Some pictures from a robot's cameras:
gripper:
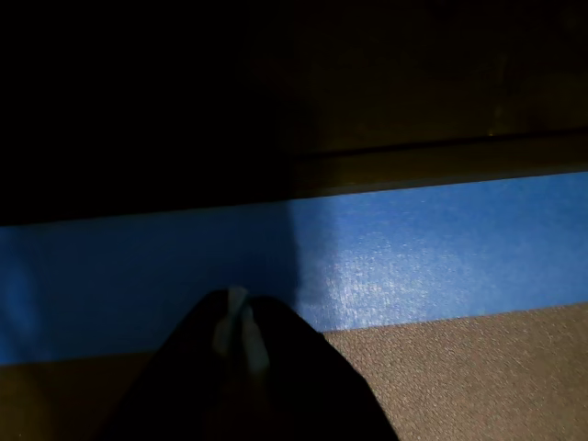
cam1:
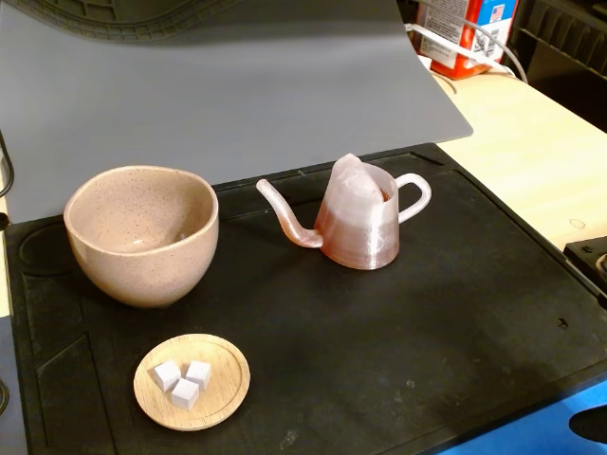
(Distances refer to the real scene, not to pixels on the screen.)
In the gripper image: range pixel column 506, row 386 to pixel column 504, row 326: 2.3 cm.
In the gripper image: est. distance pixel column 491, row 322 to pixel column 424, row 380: 3.1 cm.
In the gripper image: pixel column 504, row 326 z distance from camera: 11.3 cm.
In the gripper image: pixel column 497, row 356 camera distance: 11.5 cm.
